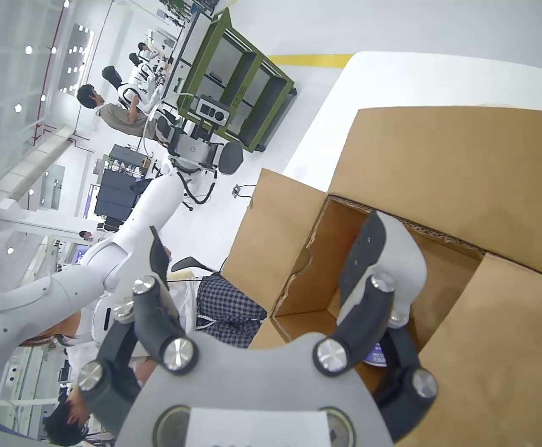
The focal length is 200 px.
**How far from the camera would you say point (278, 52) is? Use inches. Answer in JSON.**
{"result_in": 86.3}

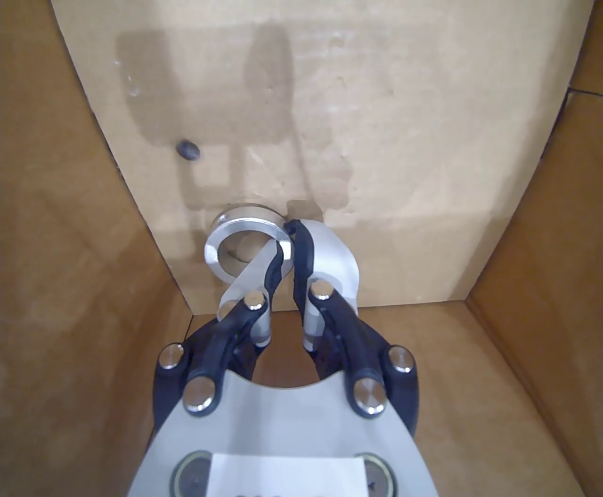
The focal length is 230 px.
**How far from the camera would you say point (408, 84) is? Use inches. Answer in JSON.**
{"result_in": 3.4}

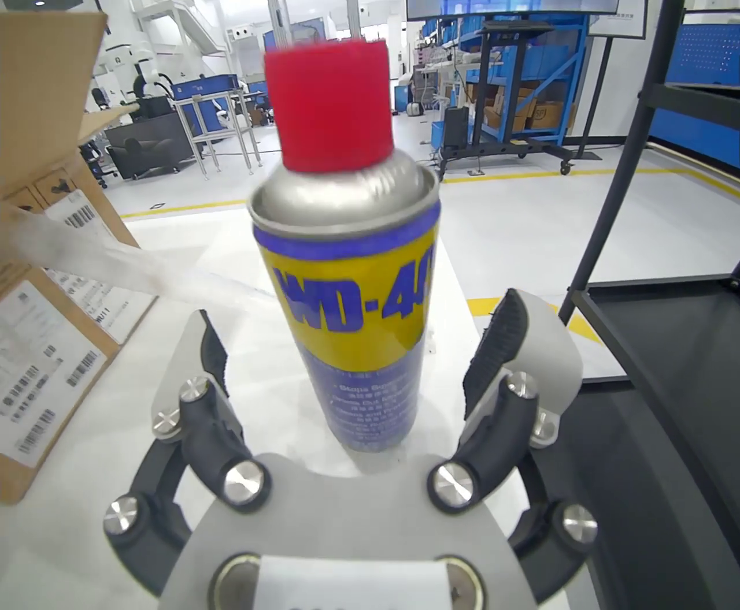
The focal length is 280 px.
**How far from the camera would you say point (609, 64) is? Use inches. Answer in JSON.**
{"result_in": 80.1}

